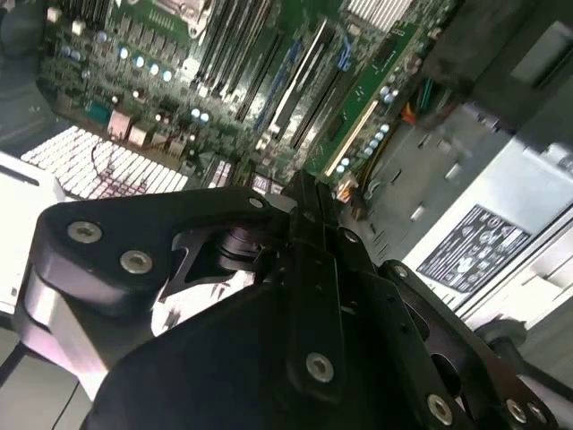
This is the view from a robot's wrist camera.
camera-to-pixel x=337, y=349 distance:
7.1 cm
deeper object, pixel x=540, y=242 vs pixel x=349, y=169:
pixel x=349, y=169
pixel x=109, y=179 distance to camera:
28.6 cm
